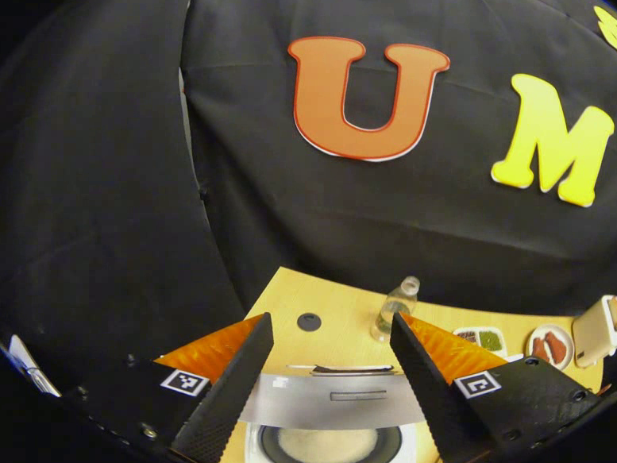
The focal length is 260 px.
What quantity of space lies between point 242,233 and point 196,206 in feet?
0.546

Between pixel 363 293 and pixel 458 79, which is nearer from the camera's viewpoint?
pixel 458 79

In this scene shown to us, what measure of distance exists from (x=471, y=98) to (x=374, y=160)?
0.252 m

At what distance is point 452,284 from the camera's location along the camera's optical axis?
1.975 feet

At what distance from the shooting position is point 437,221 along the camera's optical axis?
51.8cm

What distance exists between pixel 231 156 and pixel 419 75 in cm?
46.9

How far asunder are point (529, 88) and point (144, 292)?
109.5 cm

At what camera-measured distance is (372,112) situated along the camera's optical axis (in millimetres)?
433

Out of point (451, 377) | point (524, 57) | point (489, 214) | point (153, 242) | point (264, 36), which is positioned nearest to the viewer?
point (451, 377)

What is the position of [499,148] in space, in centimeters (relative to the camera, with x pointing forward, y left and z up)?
(37.8, -37.9, 18.6)

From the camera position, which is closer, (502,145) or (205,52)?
(502,145)

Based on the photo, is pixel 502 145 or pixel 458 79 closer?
pixel 458 79

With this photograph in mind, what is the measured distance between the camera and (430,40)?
0.297 m

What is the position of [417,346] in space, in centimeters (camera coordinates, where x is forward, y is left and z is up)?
(10.8, -5.2, -6.8)

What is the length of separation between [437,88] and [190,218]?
684mm

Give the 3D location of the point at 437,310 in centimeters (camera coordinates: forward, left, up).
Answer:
(53.8, -30.7, -22.9)

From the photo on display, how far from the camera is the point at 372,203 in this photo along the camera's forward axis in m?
0.548

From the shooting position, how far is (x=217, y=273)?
0.810 metres

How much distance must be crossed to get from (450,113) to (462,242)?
34.0 cm

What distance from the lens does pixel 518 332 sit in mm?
434

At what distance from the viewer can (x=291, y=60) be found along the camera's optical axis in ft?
1.344

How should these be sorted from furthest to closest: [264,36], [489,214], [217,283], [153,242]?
[217,283]
[153,242]
[489,214]
[264,36]

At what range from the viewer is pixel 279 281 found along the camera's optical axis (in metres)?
0.622
